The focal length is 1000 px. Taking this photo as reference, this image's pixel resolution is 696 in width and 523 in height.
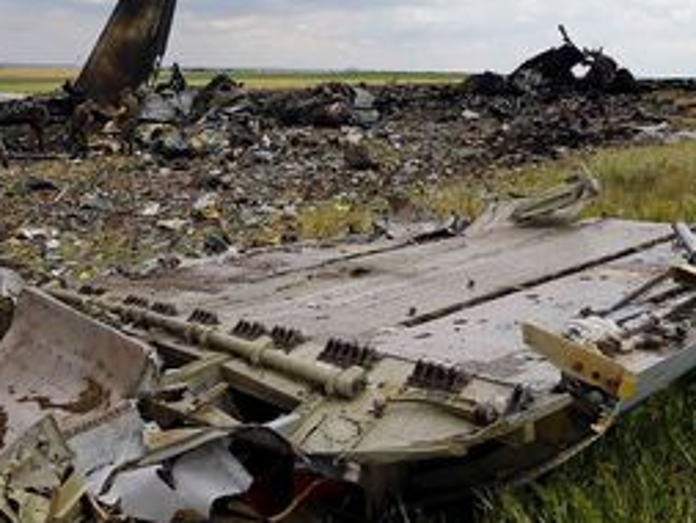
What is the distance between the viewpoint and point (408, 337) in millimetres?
3934

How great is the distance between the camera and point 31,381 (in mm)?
3951

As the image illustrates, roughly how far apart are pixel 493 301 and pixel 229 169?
345 inches

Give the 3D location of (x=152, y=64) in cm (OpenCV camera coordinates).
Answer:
(-359, -362, 1787)

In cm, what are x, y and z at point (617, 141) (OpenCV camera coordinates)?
(414, -195, 1676)

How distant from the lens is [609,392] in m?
3.18

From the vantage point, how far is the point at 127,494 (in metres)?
3.04

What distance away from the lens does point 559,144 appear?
16.4 m

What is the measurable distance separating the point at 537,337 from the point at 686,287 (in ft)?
4.99

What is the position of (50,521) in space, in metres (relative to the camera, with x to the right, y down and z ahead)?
(-0.87, 0.76, 2.91)

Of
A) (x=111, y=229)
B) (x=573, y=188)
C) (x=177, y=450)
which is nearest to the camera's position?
(x=177, y=450)

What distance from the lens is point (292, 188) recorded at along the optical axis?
1177 cm

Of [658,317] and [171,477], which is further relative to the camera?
[658,317]

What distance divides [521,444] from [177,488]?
3.41 ft

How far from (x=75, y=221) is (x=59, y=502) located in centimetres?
690

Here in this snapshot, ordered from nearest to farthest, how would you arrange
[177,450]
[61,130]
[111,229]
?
1. [177,450]
2. [111,229]
3. [61,130]

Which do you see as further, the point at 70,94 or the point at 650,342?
the point at 70,94

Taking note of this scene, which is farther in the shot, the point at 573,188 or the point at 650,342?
the point at 573,188

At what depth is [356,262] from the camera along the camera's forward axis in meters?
5.47

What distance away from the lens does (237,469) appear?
3192 millimetres

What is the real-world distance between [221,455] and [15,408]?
1070 millimetres

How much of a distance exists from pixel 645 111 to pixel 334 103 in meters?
6.87

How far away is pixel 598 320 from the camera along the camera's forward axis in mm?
3886
